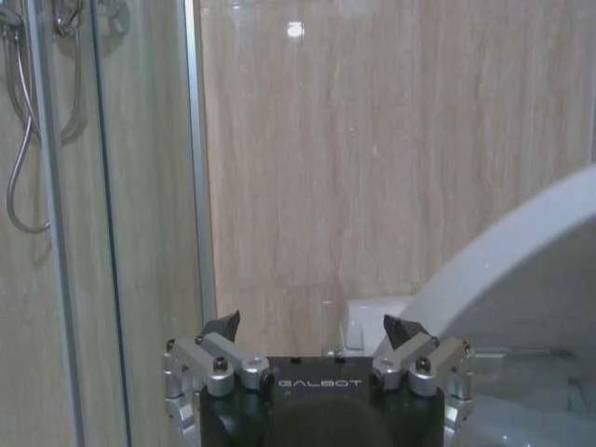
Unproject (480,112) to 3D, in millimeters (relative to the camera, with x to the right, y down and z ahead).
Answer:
(453, -226, 769)

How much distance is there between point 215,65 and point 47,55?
1.494 ft

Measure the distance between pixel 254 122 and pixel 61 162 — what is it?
0.488 m

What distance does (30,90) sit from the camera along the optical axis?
2.505 feet

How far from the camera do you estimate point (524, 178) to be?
0.780 metres

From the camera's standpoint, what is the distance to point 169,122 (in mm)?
698

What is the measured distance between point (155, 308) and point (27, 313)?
0.508m

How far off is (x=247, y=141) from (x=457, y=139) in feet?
1.801

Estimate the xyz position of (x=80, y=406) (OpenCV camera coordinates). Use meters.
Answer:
(-0.325, 0.194, 0.438)

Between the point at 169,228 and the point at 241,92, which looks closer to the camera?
the point at 169,228

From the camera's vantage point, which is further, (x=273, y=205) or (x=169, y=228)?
(x=273, y=205)

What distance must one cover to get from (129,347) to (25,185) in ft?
1.952

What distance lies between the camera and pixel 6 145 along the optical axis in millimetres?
805

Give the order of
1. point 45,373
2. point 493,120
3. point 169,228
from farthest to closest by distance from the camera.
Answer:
point 45,373 → point 493,120 → point 169,228

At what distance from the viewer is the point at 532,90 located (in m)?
0.760

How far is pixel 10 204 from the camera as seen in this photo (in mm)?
809

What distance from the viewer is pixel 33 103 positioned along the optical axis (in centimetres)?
76.9

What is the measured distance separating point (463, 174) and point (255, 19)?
62.0 cm

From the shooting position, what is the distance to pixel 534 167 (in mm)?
777

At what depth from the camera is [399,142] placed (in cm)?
78.4

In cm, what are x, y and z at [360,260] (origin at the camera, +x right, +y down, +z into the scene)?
(15.6, 6.2, 81.5)

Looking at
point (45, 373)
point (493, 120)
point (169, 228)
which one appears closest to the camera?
point (169, 228)
